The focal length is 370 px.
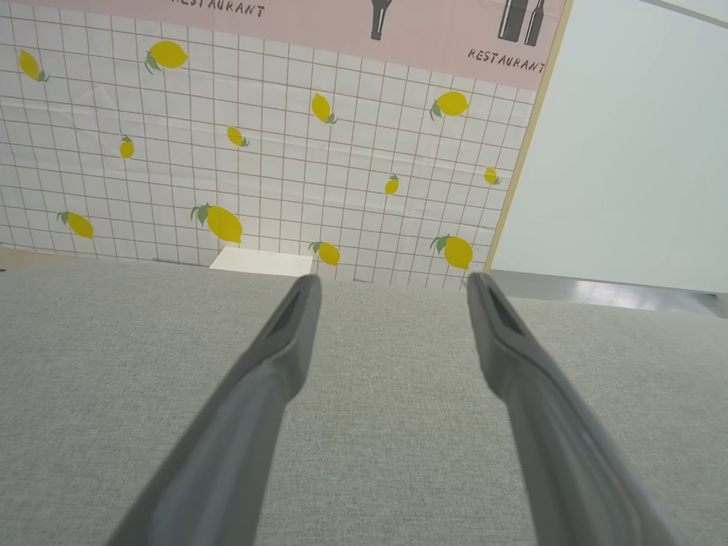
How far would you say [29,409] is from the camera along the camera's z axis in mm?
238

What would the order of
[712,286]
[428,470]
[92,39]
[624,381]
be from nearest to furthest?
[428,470] → [624,381] → [92,39] → [712,286]

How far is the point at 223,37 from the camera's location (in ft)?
2.34

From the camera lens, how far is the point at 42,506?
0.620 feet

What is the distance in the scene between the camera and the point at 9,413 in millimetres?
233

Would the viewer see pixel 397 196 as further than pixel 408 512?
Yes

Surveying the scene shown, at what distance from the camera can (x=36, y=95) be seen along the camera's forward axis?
74.7 centimetres

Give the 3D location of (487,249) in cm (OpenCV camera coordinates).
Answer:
(32.5, -6.3, 96.0)

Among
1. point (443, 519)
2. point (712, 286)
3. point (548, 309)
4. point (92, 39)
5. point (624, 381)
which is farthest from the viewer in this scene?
point (712, 286)

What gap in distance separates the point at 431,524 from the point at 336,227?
2.505 ft

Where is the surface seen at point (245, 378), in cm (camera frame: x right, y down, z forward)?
(-2.4, 2.2, 7.7)

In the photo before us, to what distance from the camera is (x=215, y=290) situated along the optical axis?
0.39 meters

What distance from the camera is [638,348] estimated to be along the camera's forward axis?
39.2 centimetres

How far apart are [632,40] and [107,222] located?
1379mm

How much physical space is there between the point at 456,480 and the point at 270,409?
0.648ft

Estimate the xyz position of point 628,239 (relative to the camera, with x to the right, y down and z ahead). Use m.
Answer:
(0.850, -0.109, 1.144)

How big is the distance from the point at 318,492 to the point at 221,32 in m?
0.82

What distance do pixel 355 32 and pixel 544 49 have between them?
40.3cm

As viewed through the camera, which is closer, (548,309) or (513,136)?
(548,309)

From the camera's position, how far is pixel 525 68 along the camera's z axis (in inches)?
29.94

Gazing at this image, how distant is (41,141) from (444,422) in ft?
3.30

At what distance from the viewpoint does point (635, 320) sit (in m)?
0.46

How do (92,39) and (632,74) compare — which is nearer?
(92,39)
